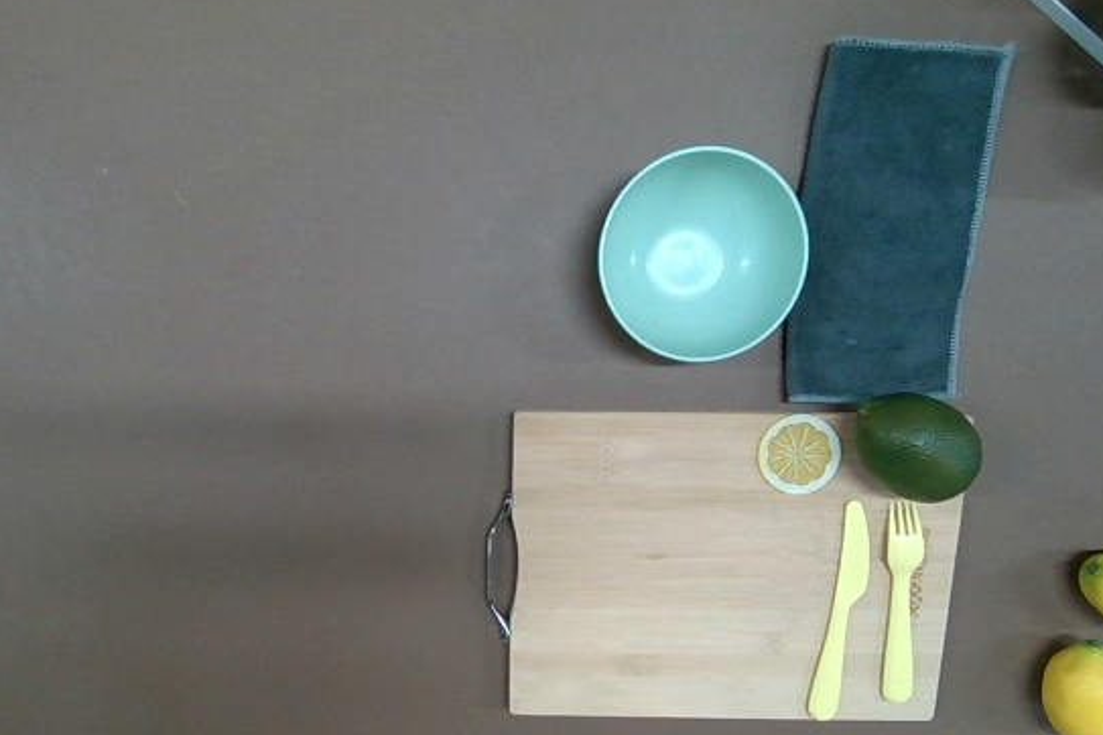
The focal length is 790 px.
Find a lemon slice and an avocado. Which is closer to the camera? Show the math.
Lemon slice: pixel (801, 451), depth: about 56.2 cm
Avocado: pixel (917, 447), depth: about 50.4 cm
Comparison: 50.4 < 56.2
Closer to the camera: avocado
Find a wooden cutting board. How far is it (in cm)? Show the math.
Location: (689, 571)
Opposite edges: (519, 562), (954, 567)
Size in pixels = sqrt((954 - 519)^2 + (567 - 562)^2) = 435 px
Actual size: about 32.4 cm
Depth = focal length * actual size / size in pixels = 790 * 32.4 / 435 = 58.8 cm
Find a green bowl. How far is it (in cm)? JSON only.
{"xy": [703, 254], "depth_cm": 54.3}
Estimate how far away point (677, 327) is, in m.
0.54
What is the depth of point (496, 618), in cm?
60.3
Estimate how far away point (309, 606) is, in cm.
60.8
